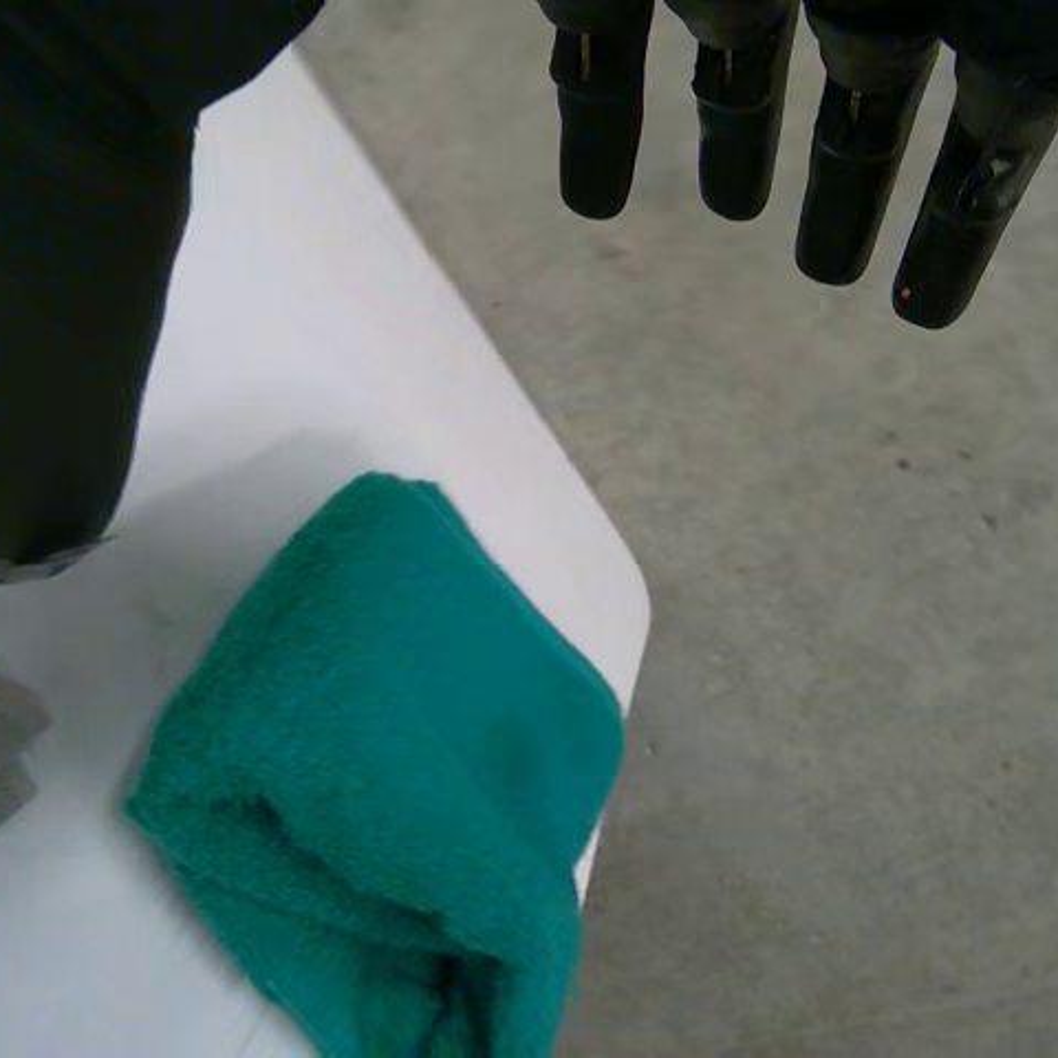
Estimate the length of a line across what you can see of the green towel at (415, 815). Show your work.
Physical size ≈ 16.0 cm
Endpoints: (236, 609), (567, 990)
Size in the image = sqrt((567 - 236)^2 + (990 - 609)^2) = 505 px
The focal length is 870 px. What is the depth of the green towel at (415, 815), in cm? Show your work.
Depth = focal length * physical size / size in the image = 870 * 16.0 / 505 = 27.6 cm
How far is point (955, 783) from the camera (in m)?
0.716
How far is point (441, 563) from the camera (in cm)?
35.9
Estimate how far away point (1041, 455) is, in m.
0.583
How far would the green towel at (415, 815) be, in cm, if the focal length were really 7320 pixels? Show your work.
Depth = focal length * physical size / size in the image = 7320 * 16.0 / 505 = 231.9 cm
